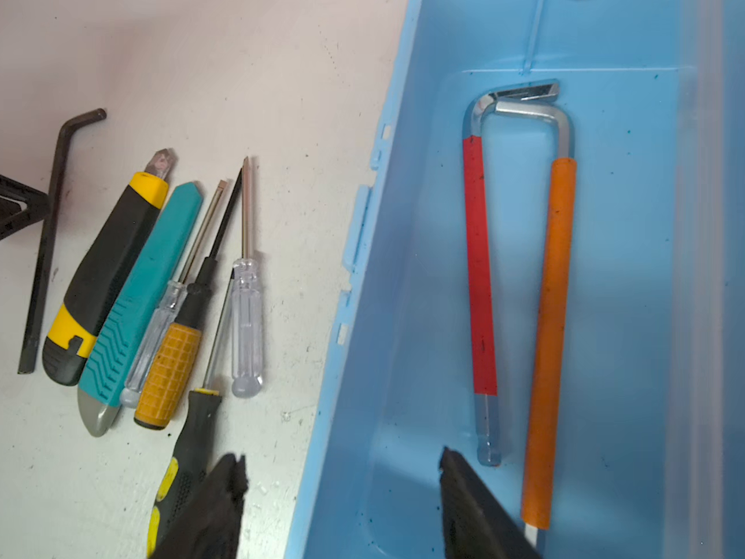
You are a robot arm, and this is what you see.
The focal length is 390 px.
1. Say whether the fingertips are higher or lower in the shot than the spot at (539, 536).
Higher
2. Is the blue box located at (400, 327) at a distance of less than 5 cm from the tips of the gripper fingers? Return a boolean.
False
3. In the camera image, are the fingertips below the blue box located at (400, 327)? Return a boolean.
True
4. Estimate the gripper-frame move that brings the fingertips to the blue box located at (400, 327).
3.8 cm right, 3.9 cm down, 10.5 cm forward
